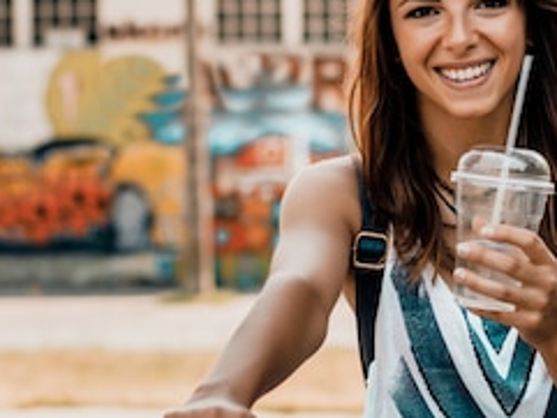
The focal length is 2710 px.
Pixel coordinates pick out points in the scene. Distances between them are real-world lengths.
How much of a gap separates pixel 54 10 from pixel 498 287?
40.0 metres

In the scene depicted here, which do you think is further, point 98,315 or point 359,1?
point 98,315

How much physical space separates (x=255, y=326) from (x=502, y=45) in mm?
531

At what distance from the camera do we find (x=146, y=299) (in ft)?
128

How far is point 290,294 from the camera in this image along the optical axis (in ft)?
11.8

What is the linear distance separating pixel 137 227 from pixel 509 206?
129ft

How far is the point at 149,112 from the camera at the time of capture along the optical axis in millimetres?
42563

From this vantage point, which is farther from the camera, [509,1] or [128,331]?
[128,331]

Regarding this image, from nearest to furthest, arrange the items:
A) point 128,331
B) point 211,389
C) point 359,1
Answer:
1. point 211,389
2. point 359,1
3. point 128,331

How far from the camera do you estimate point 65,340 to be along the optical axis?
92.7 feet

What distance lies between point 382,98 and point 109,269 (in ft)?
127

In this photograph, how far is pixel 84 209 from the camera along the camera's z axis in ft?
139

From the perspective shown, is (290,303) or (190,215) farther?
(190,215)

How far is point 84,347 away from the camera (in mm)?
26160

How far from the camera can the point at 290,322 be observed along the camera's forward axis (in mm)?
3554

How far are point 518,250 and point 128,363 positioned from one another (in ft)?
68.1

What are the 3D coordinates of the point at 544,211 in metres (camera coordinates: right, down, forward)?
(0.34, 0.00, 3.43)

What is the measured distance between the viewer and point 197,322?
32583mm

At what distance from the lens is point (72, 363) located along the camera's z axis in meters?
23.8

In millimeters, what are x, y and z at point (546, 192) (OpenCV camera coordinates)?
(315, -19, 3186)

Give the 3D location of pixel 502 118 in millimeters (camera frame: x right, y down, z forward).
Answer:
(315, -127, 3809)

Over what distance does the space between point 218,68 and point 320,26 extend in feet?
5.66

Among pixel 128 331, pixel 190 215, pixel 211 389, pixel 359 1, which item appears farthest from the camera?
pixel 190 215
